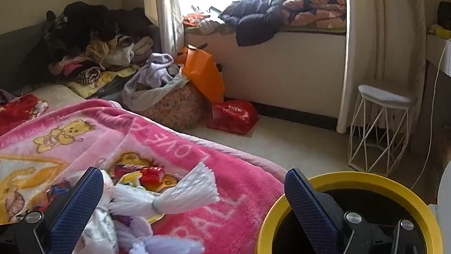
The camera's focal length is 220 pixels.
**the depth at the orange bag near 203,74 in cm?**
157 centimetres

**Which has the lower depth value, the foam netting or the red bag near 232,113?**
The foam netting

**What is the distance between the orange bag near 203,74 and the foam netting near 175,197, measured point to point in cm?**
139 centimetres

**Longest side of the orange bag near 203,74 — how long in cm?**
42 centimetres

